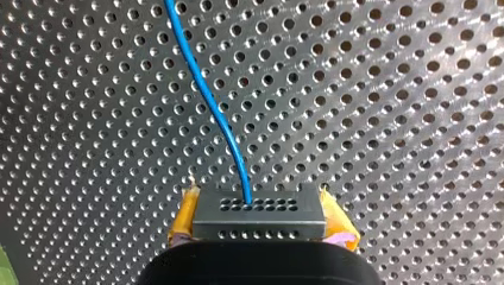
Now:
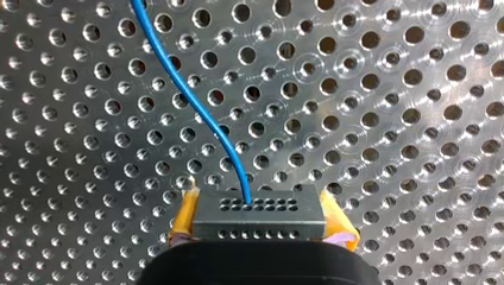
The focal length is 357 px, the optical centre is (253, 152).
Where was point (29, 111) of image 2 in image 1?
[116, 88]
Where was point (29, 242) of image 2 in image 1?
[108, 182]
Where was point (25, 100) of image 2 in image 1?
[114, 80]
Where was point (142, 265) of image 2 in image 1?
hidden
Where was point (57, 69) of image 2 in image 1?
[138, 60]
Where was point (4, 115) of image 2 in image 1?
[98, 91]
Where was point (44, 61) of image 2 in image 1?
[129, 54]
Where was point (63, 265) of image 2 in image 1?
[131, 199]
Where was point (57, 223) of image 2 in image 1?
[130, 168]
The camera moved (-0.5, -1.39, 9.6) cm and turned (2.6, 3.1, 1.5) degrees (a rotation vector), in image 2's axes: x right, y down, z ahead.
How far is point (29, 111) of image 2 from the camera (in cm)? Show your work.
Same point in image 1: (116, 88)
Lens distortion: small
With the camera's turn undone = (116, 88) rotated by (-2.6, -3.1, -1.5) degrees = (93, 107)
Shift in x = 93 − 29 = 64 px
Pixels from centre = 93 − 253 = -160 px
Depth = (focal length × move right − pixels from centre × move ahead) ÷ shift = (357 × (-0.5) − (-160) × 9.6) ÷ 64 = (-178.5 − (-1536)) ÷ 64 = 1357.5 ÷ 64 = 21.2 cm
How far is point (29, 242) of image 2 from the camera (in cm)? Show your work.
Same point in image 1: (108, 182)
Lens distortion: small
With the camera's turn undone = (108, 182) rotated by (-2.6, -3.1, -1.5) degrees = (85, 203)
Shift in x = 85 − 29 = 56 px
Pixels from centre = 85 − 253 = -168 px
Depth = (focal length × move right − pixels from centre × move ahead) ÷ shift = (357 × (-0.5) − (-168) × 9.6) ÷ 56 = (-178.5 − (-1612.8)) ÷ 56 = 1434.3 ÷ 56 = 25.6 cm
